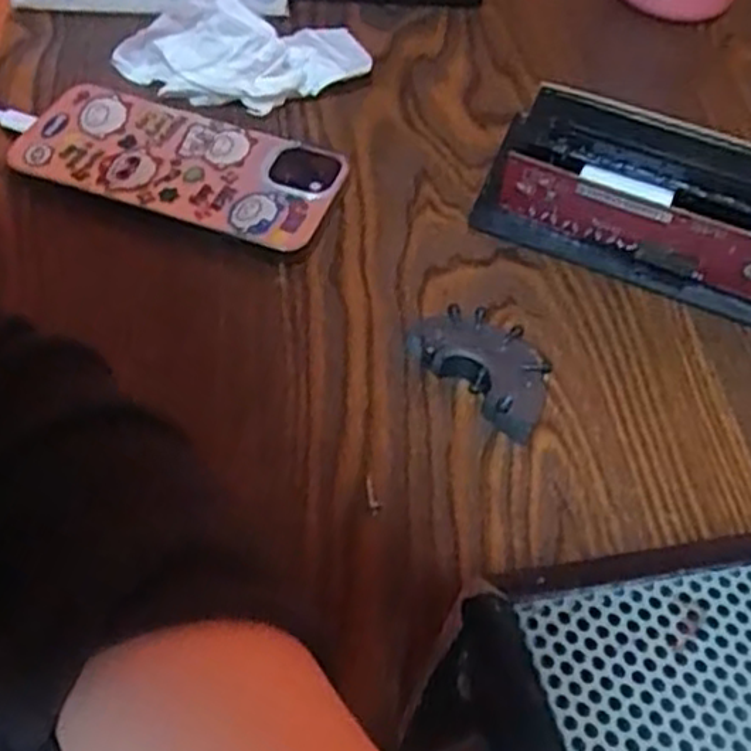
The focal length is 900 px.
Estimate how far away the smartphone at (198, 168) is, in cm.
41.3
